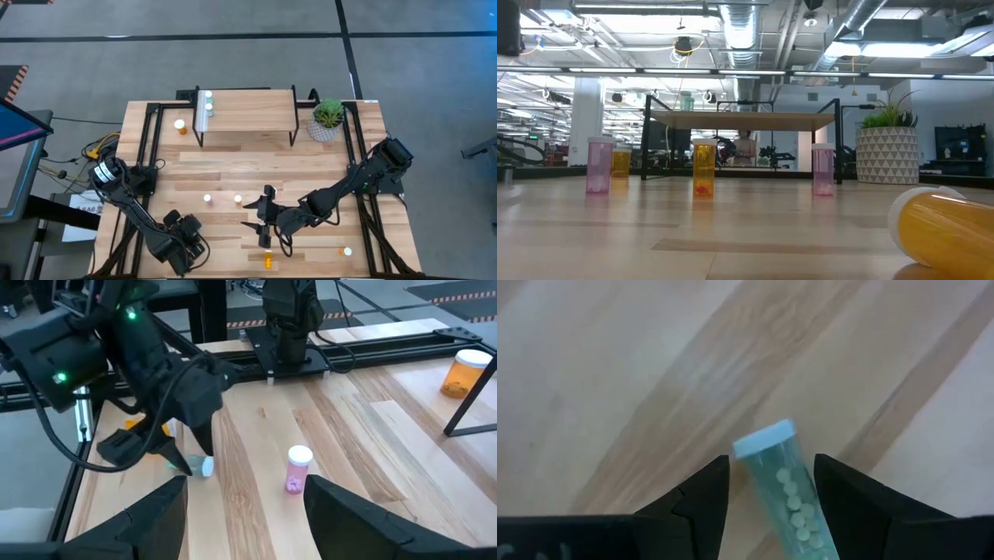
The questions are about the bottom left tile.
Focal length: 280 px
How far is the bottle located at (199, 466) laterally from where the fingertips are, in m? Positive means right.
-0.041
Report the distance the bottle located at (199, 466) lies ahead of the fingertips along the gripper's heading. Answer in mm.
255
